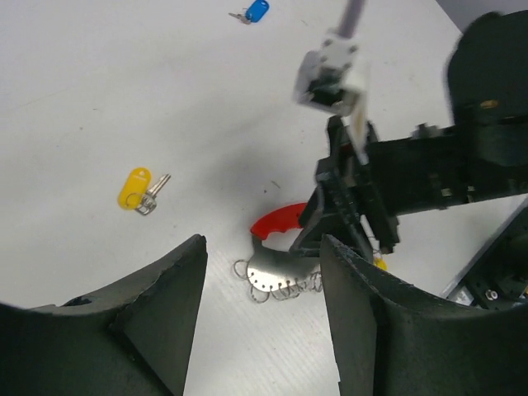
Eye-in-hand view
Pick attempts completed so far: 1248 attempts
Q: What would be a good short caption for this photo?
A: Black robot grippers reach over a white surface with small colorful items on it.
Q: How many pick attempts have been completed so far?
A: So far, 1248 pick attempts have been completed.
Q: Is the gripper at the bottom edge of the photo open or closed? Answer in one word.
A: Open
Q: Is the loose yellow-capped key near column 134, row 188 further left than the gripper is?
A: Yes.
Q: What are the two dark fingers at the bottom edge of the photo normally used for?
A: They are normally used for grasping and holding objects.
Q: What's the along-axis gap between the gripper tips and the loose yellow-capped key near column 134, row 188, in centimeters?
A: 14.3 cm.
